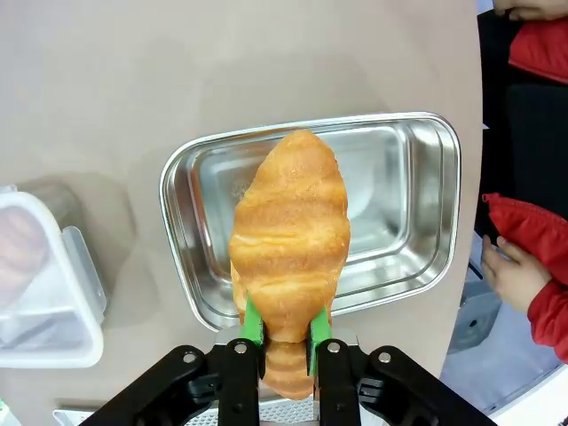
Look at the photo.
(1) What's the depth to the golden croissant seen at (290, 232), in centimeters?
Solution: 12.0 cm from the camera.
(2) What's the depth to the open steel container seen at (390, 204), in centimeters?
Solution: 24.5 cm from the camera.
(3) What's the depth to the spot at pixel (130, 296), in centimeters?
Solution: 23.8 cm from the camera.
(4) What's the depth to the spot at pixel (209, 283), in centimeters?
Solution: 23.2 cm from the camera.
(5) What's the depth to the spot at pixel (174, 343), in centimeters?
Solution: 26.1 cm from the camera.
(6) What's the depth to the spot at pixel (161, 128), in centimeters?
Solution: 20.1 cm from the camera.
